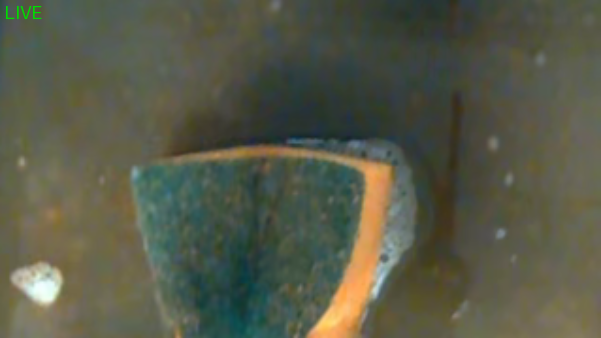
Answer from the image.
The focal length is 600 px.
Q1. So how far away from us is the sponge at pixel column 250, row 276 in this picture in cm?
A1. About 10.5 cm

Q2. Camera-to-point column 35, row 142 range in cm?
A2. About 15.4 cm

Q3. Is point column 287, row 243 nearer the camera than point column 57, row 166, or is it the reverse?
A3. Point column 287, row 243

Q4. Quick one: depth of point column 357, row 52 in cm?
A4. About 15.0 cm

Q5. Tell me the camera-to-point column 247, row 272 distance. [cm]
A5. About 10.5 cm

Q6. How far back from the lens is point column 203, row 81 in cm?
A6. About 15.2 cm

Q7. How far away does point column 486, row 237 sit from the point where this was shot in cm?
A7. About 14.6 cm

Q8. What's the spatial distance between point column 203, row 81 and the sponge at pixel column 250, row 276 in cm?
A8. About 6.4 cm

